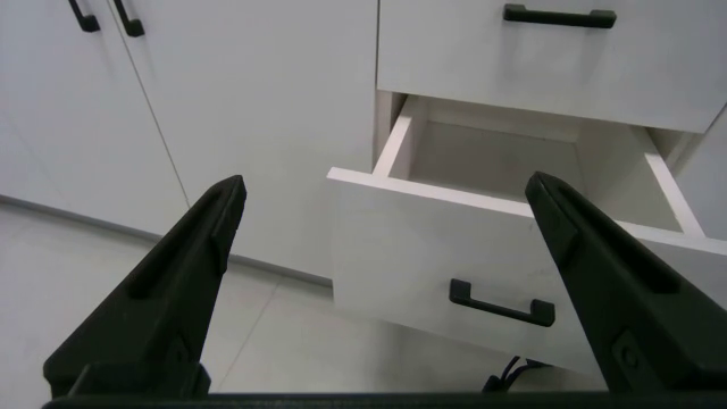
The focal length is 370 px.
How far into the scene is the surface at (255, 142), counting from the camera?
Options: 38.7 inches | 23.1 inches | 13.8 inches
23.1 inches
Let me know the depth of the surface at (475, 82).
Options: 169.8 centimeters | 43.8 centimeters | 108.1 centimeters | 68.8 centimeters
43.8 centimeters
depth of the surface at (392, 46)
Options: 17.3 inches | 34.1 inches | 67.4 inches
17.3 inches
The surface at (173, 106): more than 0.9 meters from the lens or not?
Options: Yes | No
No
